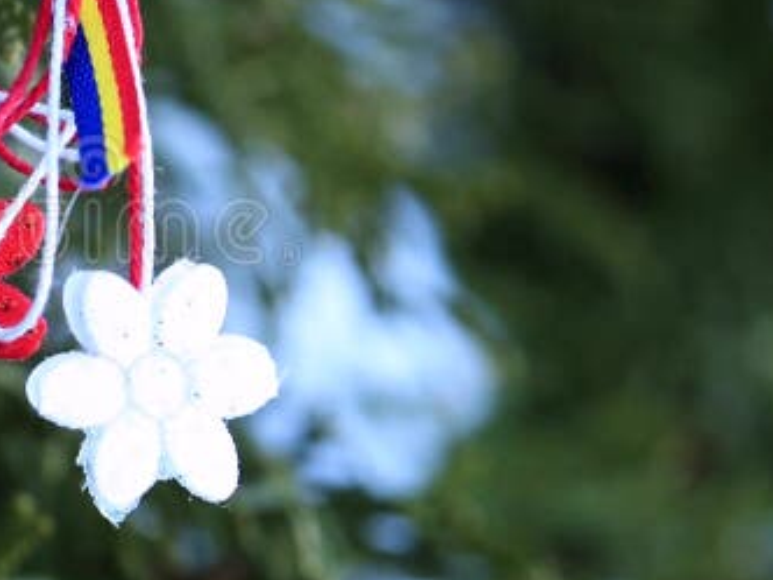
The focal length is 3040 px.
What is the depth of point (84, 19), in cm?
31.7
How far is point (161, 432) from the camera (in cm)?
30.9
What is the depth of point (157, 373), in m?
0.309
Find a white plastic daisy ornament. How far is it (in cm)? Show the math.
Pixel: (152, 385)
Edges: (136, 506), (157, 278)
Size in pixels = √((157 - 136)² + (506 - 278)²) = 229 px
Physical size ≈ 2.3 cm
Distance = focal length · physical size / size in pixels = 3040 · 2.3 / 229 = 30.5 cm
